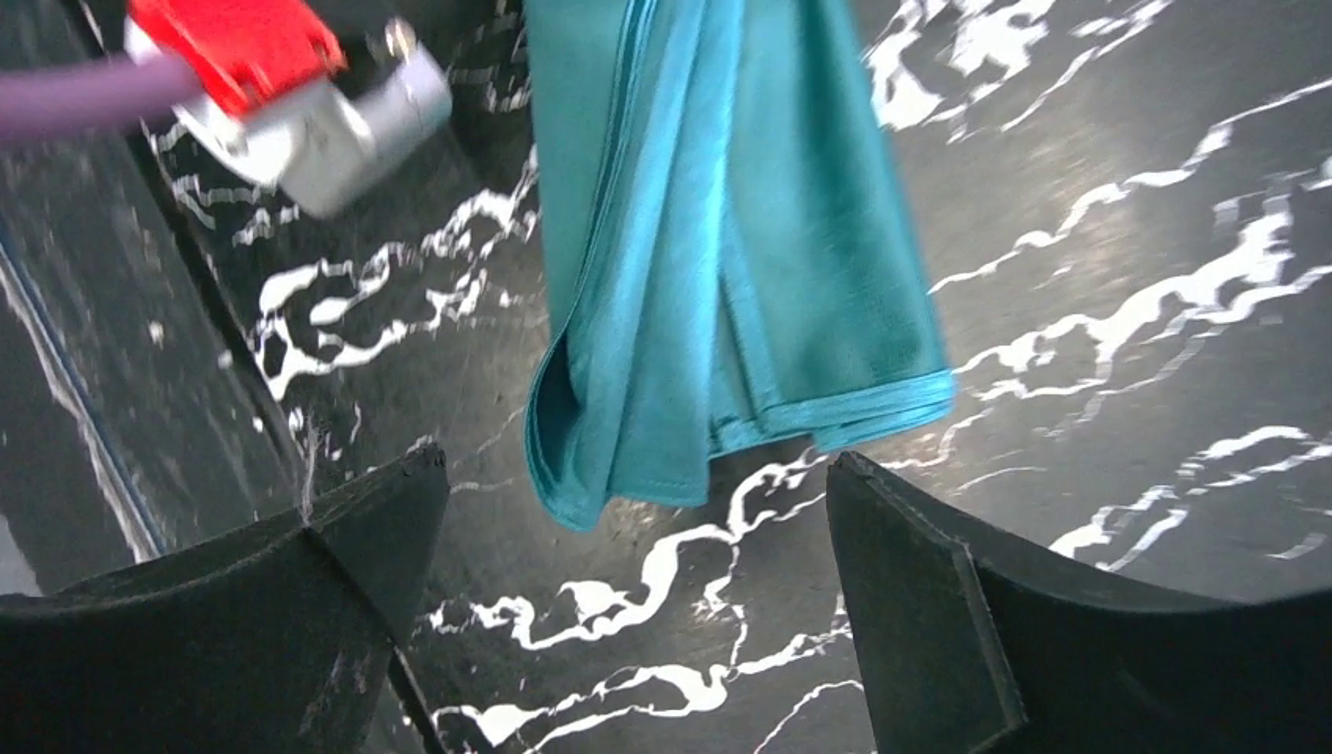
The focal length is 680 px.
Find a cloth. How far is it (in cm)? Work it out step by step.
Position in the image: (746, 330)
Endpoints: (545, 265), (921, 265)
Apparent span = 921 - 545 = 376 px
True span ≈ 11.6 cm
Depth = focal length × true span / apparent span = 680 × 11.6 / 376 = 21.0 cm
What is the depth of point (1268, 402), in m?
0.21
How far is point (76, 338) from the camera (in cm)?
25.8
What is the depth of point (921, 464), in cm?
22.6
